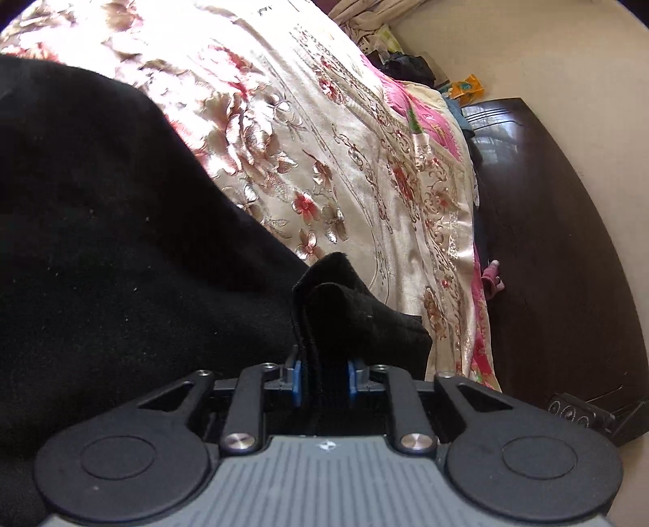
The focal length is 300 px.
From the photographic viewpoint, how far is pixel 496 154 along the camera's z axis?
105.5cm

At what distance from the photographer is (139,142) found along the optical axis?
0.434 ft

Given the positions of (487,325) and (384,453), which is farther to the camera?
(487,325)

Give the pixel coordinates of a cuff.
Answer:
(325, 308)

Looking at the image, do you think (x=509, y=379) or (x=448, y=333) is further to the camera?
(x=509, y=379)

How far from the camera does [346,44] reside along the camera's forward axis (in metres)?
0.741

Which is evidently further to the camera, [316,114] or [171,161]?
[316,114]

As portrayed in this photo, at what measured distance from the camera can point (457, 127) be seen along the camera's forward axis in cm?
96.5

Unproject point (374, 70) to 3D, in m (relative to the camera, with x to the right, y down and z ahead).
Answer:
(0.181, -0.781, 0.911)

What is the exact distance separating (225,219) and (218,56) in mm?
223

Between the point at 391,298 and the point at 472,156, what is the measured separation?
1.064m

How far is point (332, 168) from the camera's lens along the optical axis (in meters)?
0.375

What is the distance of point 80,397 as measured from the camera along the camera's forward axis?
9.2 centimetres

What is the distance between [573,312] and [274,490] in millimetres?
1045

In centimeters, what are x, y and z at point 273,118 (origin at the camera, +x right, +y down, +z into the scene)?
(-5.8, -18.0, 29.6)

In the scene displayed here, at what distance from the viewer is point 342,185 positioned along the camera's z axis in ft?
1.253

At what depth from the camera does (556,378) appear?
0.690 m

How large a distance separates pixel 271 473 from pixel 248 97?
12.98 inches
